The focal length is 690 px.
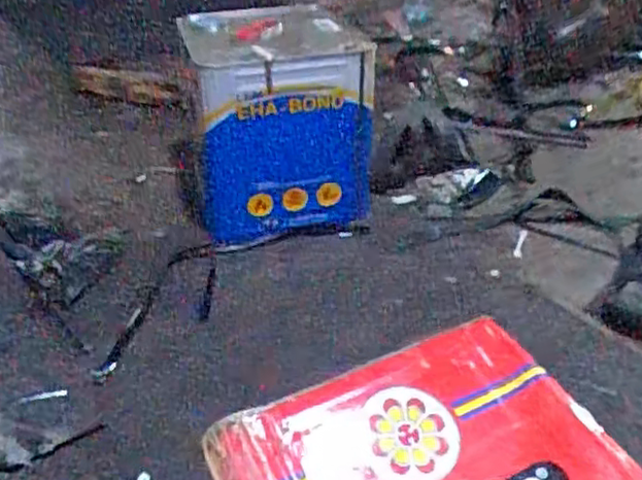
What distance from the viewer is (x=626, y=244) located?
3.152ft

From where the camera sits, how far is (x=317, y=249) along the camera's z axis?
1.004m

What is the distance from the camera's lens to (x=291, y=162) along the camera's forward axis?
37.36 inches

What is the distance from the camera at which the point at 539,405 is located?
1.537 feet

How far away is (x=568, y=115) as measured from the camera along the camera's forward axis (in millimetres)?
1315

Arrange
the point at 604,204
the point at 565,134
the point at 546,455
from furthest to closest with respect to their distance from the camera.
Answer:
1. the point at 565,134
2. the point at 604,204
3. the point at 546,455

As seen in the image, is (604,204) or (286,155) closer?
(286,155)

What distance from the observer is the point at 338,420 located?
0.456 meters

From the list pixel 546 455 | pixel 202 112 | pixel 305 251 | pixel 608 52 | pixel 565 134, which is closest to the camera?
pixel 546 455

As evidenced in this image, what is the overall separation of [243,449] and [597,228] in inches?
29.55

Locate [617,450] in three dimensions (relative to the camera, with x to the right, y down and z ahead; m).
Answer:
(0.190, 0.135, 0.449)

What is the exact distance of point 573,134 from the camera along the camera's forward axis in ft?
4.239

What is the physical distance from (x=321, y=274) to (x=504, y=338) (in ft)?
1.691

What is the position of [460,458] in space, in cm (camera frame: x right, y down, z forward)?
(8.9, 14.0, 44.8)

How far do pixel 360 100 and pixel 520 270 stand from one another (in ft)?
1.010

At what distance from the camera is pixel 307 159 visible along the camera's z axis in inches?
37.93

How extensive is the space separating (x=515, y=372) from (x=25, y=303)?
590 millimetres

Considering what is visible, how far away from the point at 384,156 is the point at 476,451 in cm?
70.3

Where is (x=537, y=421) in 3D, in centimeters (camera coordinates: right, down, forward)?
(14.2, 11.9, 46.1)

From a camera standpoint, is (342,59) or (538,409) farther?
(342,59)

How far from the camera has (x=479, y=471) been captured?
0.440 metres

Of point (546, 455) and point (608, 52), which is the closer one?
point (546, 455)

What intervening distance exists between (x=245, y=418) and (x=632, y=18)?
1.440 m
